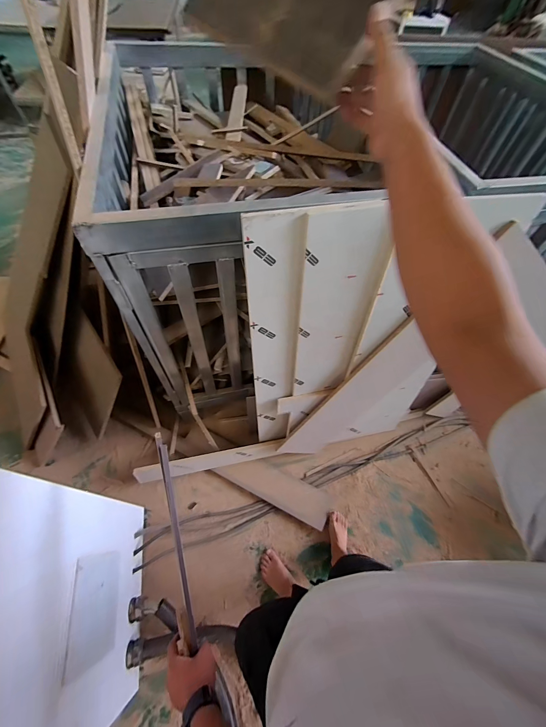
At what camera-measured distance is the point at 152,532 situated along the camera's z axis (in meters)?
1.320

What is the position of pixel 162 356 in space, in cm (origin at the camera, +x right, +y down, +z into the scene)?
(-40.9, -2.5, 105.7)

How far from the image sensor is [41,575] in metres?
0.648

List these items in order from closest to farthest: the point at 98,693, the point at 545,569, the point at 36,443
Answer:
the point at 545,569 < the point at 98,693 < the point at 36,443

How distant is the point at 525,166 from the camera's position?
5.632ft

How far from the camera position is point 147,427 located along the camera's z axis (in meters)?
1.562

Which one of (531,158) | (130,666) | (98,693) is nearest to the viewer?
(98,693)

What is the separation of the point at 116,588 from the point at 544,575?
1.208 m

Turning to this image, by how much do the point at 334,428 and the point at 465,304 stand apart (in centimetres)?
134.8

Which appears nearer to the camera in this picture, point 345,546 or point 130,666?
point 130,666

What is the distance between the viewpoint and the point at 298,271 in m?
0.769

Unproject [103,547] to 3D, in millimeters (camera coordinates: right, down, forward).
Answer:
(-542, 589, 911)

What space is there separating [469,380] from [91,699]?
4.050 feet

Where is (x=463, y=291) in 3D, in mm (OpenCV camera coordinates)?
(185, -70, 276)

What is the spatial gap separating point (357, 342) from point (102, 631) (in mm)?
1201

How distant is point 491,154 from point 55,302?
2.698 metres

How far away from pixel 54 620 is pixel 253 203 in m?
1.097

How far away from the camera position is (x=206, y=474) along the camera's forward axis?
57.40 inches

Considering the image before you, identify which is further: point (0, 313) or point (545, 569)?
point (0, 313)

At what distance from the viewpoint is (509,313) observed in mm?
267

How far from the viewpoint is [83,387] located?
154.0 centimetres

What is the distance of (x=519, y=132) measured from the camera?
5.356 feet

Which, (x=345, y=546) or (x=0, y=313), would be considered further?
(x=0, y=313)
